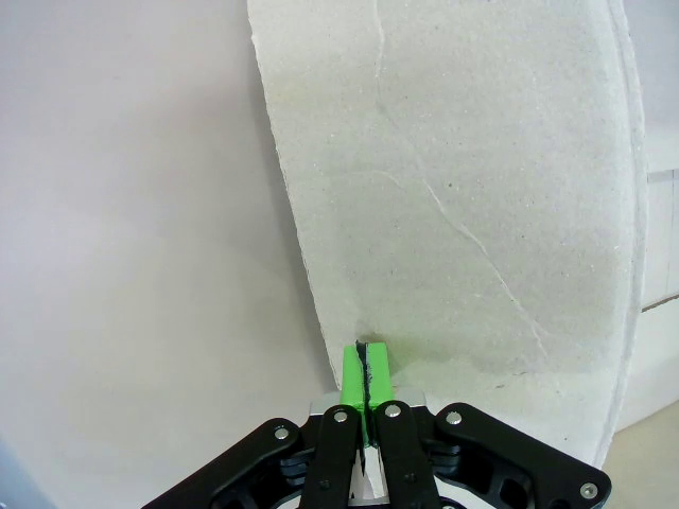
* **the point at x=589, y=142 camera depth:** 0.111 meters
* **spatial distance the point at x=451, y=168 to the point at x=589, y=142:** 0.053 meters
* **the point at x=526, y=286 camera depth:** 0.132 meters
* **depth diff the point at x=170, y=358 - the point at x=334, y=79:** 0.088 meters
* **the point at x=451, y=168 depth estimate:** 0.125 meters
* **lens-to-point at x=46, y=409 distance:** 0.232 meters
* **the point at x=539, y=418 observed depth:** 0.148 meters
